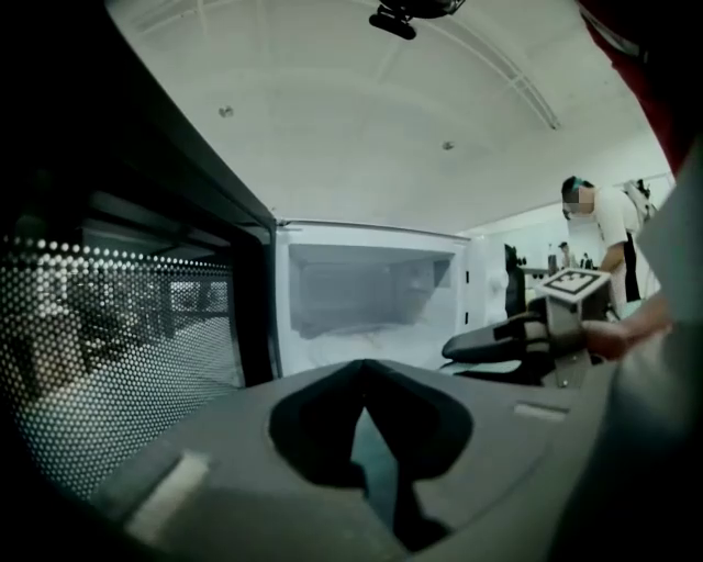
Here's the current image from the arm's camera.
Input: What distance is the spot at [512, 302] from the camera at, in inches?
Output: Depth: 10.8 in.
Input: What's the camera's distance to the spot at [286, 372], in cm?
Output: Depth: 19.2 cm.
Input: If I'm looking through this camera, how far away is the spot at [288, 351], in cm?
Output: Around 19.8 cm.
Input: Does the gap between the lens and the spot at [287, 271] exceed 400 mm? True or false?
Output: False.
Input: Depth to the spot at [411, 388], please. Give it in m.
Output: It's about 0.066 m away.
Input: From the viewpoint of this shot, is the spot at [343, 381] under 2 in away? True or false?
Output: False.
